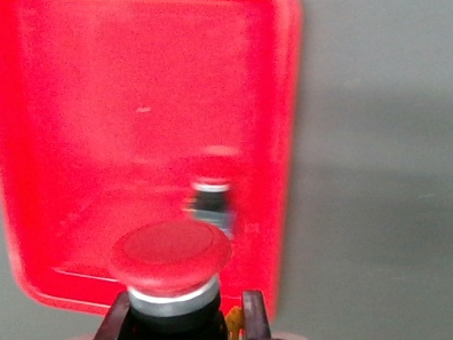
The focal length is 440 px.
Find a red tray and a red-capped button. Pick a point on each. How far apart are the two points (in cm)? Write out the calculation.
Red tray: at (127, 76), depth ≈ 38.4 cm
Red-capped button: at (167, 259), depth ≈ 13.7 cm
Offset in the image plane ≈ 12.5 cm
Depth offset = 38.4 - 13.7 = 24.7 cm
Straight-line distance = √(offset in the image plane² + depth offset²) = √(12.5² + 24.7²) = 27.7 cm
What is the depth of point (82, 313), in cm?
50.2
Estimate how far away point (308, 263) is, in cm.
42.1
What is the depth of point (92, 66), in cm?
38.7
